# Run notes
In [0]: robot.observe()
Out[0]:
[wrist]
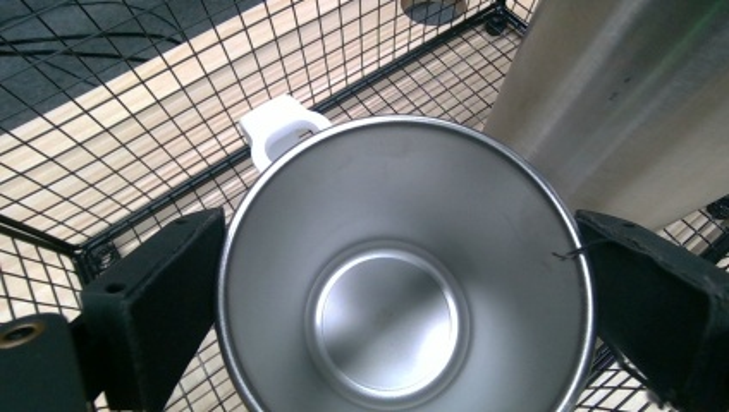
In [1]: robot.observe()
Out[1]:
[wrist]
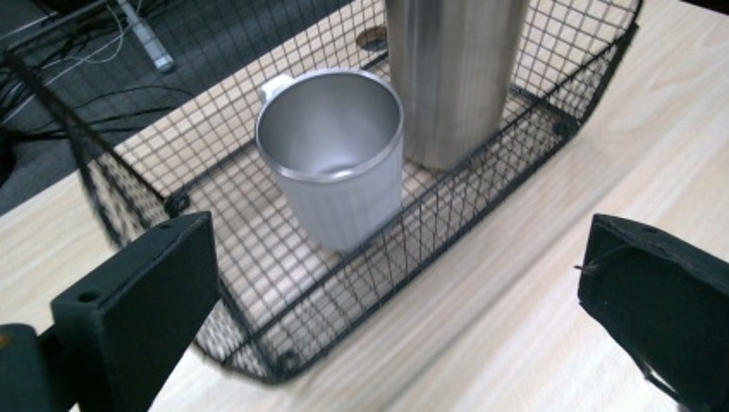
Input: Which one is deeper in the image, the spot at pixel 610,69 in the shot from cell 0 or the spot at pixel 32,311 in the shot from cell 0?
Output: the spot at pixel 32,311 in the shot from cell 0
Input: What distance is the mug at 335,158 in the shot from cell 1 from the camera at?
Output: approx. 0.286 metres
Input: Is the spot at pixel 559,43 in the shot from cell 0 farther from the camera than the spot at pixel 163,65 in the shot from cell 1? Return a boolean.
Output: false
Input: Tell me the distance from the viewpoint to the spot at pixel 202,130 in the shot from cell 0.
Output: approx. 0.244 metres
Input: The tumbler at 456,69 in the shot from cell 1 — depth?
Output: approx. 0.228 metres
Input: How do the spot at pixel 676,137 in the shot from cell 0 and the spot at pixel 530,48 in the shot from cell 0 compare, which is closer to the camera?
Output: the spot at pixel 676,137 in the shot from cell 0
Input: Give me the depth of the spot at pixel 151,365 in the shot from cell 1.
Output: approx. 0.065 metres
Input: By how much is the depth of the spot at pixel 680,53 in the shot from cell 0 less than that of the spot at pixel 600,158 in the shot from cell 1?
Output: 0.223 metres
